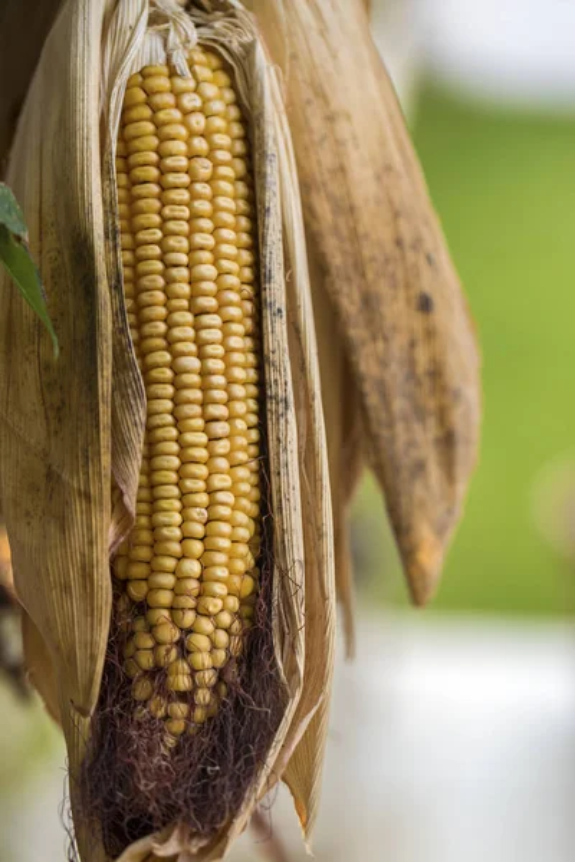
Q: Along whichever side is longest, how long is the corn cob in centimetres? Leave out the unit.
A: 18.5
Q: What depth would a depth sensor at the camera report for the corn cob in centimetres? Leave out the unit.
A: 38.5
